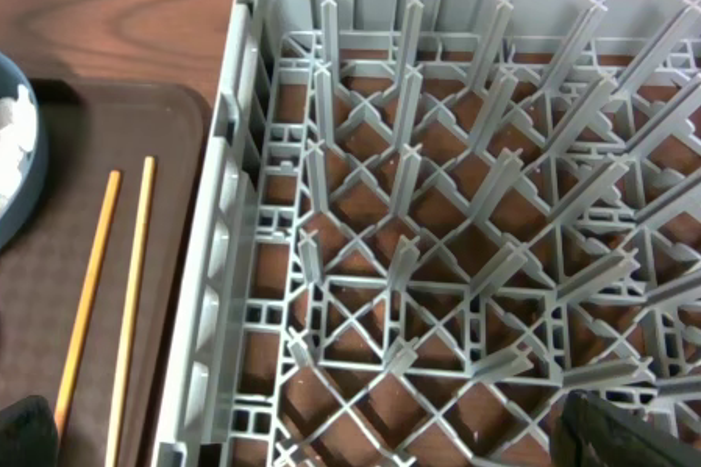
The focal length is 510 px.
which way from the dark brown serving tray at pixel 5,310 is the gripper in the image, left or right?

Right

Would moving the gripper ahead by 0.5 m carry its fingertips past the dark brown serving tray at pixel 5,310?

Yes

